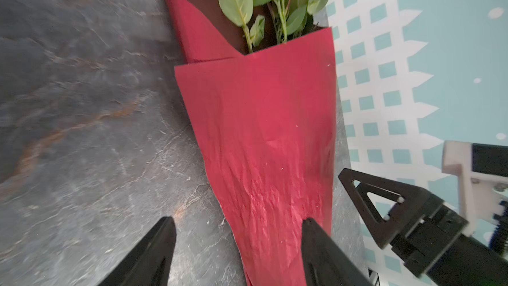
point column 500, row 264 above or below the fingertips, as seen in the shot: below
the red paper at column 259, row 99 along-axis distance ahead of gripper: 15.9 centimeters
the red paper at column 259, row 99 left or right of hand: right
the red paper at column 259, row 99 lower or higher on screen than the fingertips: higher
